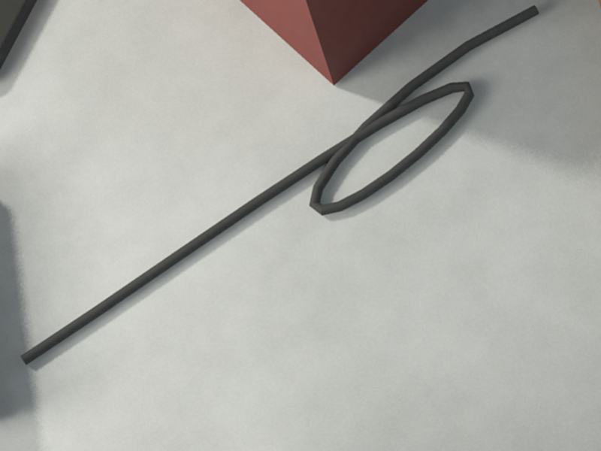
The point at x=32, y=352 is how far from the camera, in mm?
789 millimeters
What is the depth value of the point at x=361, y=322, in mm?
775 millimeters
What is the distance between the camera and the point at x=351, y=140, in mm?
802 millimeters
